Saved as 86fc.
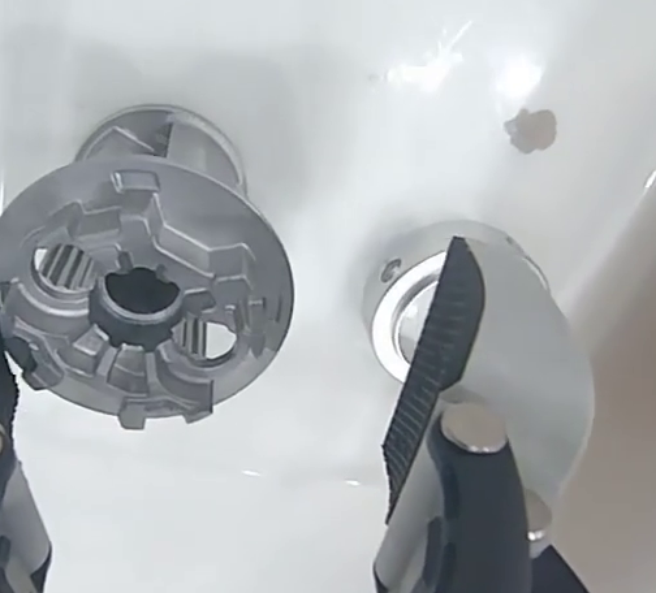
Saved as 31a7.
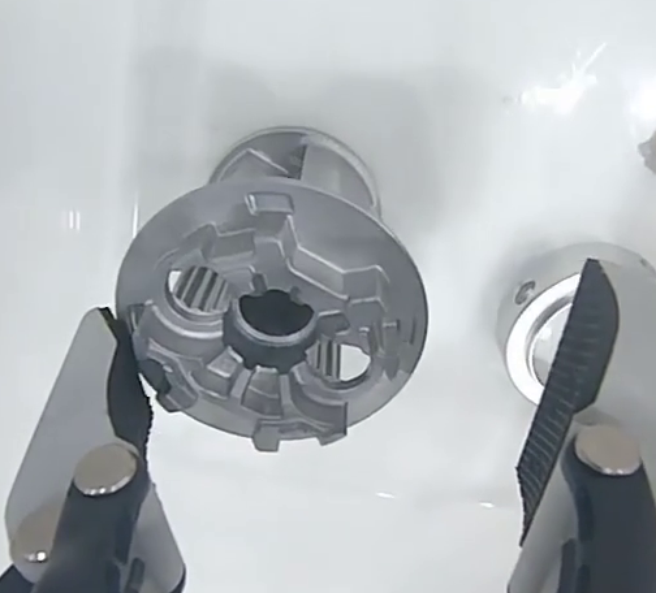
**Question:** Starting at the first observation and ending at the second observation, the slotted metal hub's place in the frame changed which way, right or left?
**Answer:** right

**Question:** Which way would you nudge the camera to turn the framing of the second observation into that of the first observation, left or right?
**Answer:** right

